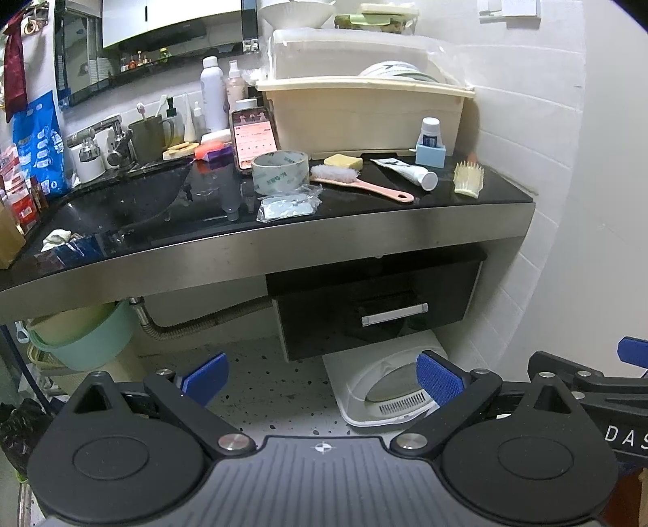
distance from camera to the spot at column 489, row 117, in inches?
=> 18.9 in or so.
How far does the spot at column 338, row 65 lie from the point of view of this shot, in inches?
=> Roughly 18.7 in from the viewpoint.
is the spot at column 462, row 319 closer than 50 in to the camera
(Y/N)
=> Y
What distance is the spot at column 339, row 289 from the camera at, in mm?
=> Roughly 533 mm from the viewpoint.
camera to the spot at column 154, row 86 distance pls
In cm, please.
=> The camera is 56.7 cm from the spot at column 154, row 86.
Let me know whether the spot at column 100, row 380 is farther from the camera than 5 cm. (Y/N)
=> Y
